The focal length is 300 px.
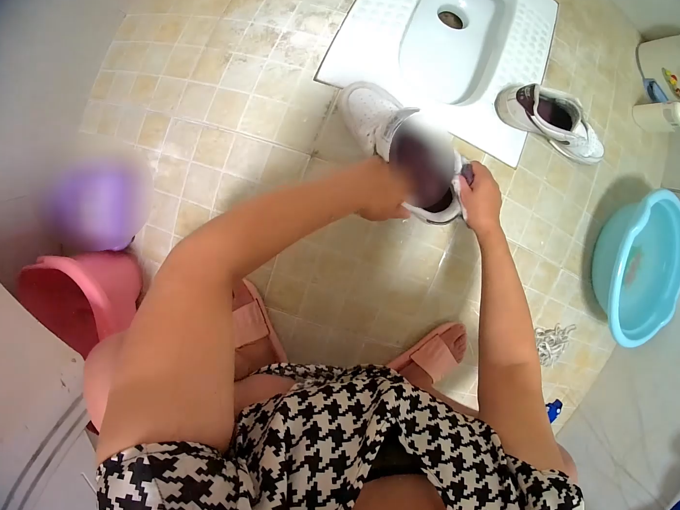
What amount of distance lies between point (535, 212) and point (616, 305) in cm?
28.0

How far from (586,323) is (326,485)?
80.7 centimetres

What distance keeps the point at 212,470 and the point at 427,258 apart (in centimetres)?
50.9

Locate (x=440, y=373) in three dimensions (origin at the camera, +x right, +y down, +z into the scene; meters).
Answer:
(0.205, 0.247, 0.559)

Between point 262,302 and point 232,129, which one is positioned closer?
point 232,129

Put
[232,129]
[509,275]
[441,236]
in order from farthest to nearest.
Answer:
[441,236] > [232,129] > [509,275]

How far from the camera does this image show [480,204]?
0.40 metres

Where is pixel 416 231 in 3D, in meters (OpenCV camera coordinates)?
(0.143, -0.045, 0.547)

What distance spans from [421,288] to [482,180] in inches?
9.84

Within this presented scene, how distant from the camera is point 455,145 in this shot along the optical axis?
495mm

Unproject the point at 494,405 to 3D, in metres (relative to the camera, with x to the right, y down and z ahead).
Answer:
(0.168, 0.166, 0.266)

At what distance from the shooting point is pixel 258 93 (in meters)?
0.47

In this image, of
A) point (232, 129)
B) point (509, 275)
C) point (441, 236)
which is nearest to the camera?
point (509, 275)

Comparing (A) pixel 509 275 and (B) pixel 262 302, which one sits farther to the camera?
(B) pixel 262 302

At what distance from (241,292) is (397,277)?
0.30m

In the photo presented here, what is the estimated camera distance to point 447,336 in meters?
0.55

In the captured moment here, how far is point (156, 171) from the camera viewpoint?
497 millimetres

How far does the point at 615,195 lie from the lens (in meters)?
0.50

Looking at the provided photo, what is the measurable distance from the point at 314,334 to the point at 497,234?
39.6cm

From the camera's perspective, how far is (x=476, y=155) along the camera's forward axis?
1.656ft

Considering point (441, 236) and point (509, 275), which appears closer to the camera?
point (509, 275)

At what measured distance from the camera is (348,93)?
0.43 m

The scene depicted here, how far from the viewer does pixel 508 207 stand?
0.53 meters
